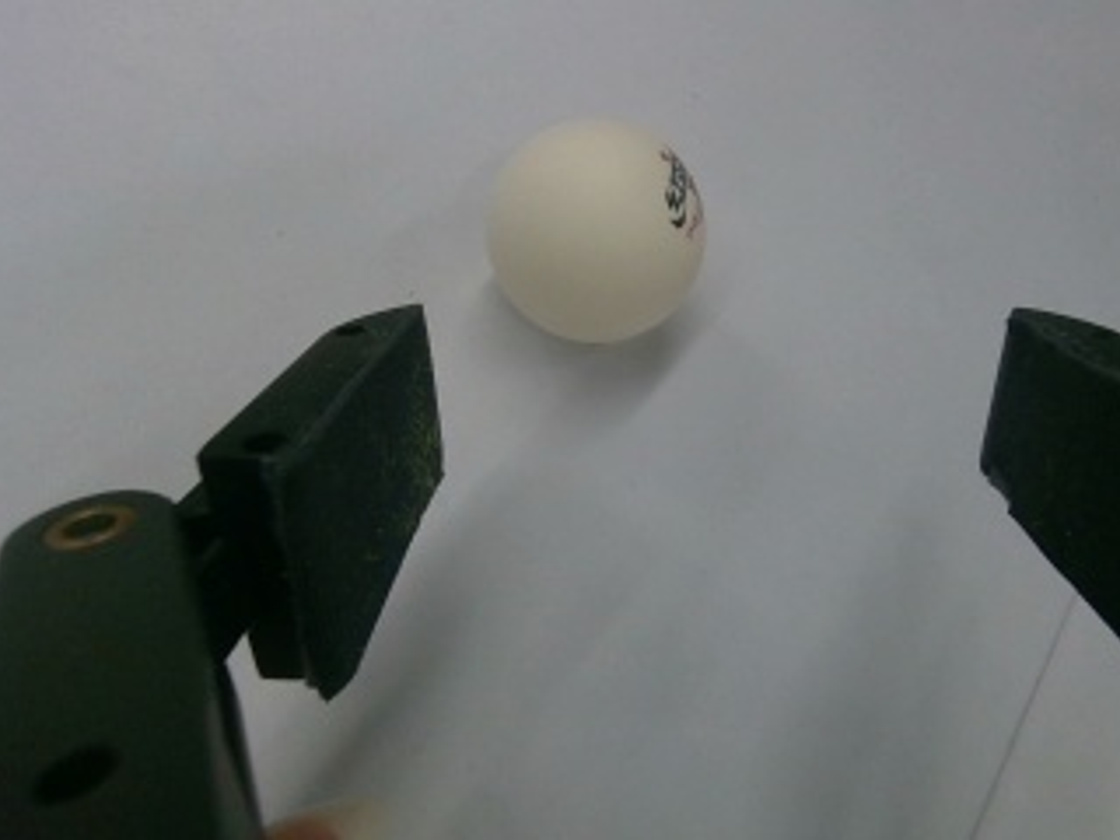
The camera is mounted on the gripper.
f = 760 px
Would you say the cream ping-pong ball is wider than 1 inch? Reply YES or NO.

YES.

depth of the cream ping-pong ball
A rough figure will do. Spell it out.

Five inches.

